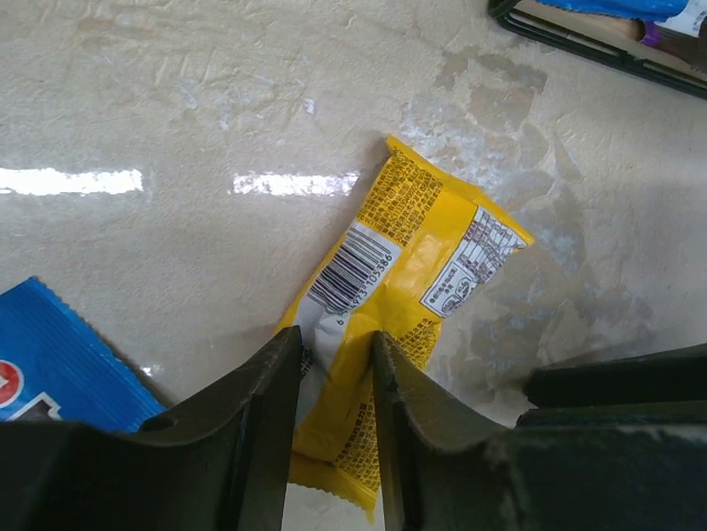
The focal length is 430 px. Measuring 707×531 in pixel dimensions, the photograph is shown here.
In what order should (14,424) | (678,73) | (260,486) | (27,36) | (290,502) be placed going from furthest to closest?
(678,73), (290,502), (27,36), (260,486), (14,424)

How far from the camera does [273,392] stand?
3.78 inches

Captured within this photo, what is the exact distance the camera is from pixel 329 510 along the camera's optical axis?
0.167 meters

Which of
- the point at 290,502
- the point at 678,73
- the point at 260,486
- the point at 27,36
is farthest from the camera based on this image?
the point at 678,73

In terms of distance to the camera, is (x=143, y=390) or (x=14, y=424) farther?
(x=143, y=390)

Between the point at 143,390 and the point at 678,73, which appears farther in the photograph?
the point at 678,73

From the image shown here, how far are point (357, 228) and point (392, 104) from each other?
0.169 feet

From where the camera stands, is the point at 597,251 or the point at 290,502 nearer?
the point at 290,502

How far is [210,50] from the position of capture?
14.3cm

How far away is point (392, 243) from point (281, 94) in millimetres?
65

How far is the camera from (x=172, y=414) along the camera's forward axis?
3.05 inches

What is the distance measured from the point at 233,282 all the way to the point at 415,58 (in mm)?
107

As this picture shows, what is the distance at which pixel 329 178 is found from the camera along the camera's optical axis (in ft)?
0.515

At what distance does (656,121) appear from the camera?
0.196m

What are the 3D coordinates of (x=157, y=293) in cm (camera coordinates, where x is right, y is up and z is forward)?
(-6.5, -0.9, 14.4)

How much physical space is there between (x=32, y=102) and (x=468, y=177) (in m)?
0.149

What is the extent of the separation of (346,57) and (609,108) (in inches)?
4.74

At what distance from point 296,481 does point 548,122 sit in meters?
0.169

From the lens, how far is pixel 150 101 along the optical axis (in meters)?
0.139

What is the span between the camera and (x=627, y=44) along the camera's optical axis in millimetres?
172

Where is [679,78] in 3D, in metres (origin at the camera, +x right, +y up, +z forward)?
(0.147, 0.084, 0.191)

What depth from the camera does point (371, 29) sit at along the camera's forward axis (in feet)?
0.515

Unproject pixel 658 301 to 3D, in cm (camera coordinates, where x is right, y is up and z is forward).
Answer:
(14.8, -1.7, 20.5)
